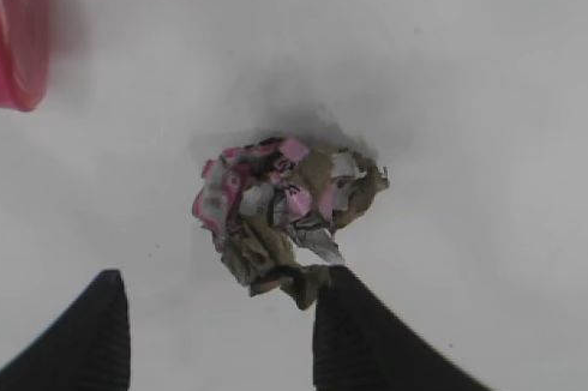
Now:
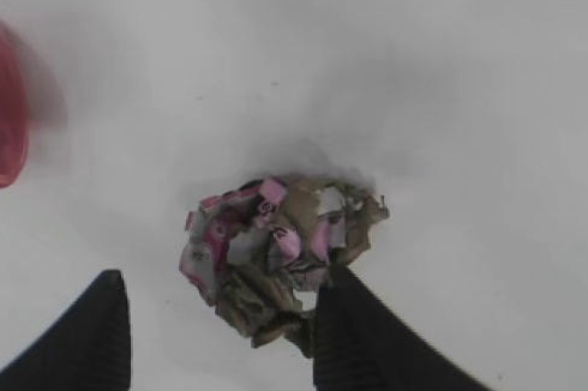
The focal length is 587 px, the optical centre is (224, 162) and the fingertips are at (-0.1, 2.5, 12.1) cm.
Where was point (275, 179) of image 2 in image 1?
[298, 138]
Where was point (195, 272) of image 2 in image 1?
[212, 218]
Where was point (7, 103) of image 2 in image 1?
[36, 27]
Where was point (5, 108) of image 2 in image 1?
[33, 32]
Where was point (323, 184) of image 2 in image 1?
[336, 149]
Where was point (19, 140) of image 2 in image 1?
[44, 66]
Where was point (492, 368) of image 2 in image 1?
[448, 336]
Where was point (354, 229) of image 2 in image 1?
[357, 195]
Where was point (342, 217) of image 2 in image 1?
[348, 182]
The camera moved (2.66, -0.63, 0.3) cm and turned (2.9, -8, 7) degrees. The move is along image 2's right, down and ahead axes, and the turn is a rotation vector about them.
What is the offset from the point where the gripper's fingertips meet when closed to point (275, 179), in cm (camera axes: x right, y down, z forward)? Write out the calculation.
Match in image 1: (298, 138)
Lens distortion: small
Without the rotation = (298, 138) rotated by (-2.9, 8, -7) degrees = (381, 153)
Parallax in x = 381 - 275 = 106 px
Pixels from centre = 381 - 224 = 157 px
Depth = (focal length · move right - pixels from centre · move ahead) / parallax = (587 · 2.66 - 157 · 0.3) / 106 = (1561.42 - 47.1) / 106 = 1514.32 / 106 = 14.3 cm
Right of the camera = (x - centre x) · depth / focal length = (275 - 224) · 14.3 / 587 = 1.2 cm
Down from the camera = (y - centre y) · depth / focal length = (179 - 162) · 14.3 / 587 = 0.4 cm
From the fingertips = (right, down, depth) - fingertips = (1.2, 0.4, 14.3) - (-0.1, 2.5, 12.1) = (1.3, -2.1, 2.2) cm
If I closed now, would that point be between the fingertips? no
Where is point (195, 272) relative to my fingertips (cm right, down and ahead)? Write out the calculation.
Match in image 1: (212, 218)
Lens distortion: small
Without the rotation = (212, 218) rotated by (-2.9, 8, -7) degrees = (303, 245)
Parallax in x = 303 - 195 = 108 px
Pixels from centre = 303 - 224 = 79 px
Depth = (focal length · move right - pixels from centre · move ahead) / parallax = (587 · 2.66 - 79 · 0.3) / 108 = (1561.42 - 23.7) / 108 = 1537.72 / 108 = 14.2 cm
Right of the camera = (x - centre x) · depth / focal length = (195 - 224) · 14.2 / 587 = -0.7 cm
Down from the camera = (y - centre y) · depth / focal length = (272 - 162) · 14.2 / 587 = 2.7 cm
From the fingertips = (right, down, depth) - fingertips = (-0.7, 2.7, 14.2) - (-0.1, 2.5, 12.1) = (-0.6, 0.2, 2.1) cm
If I closed now, would that point be between the fingertips? no
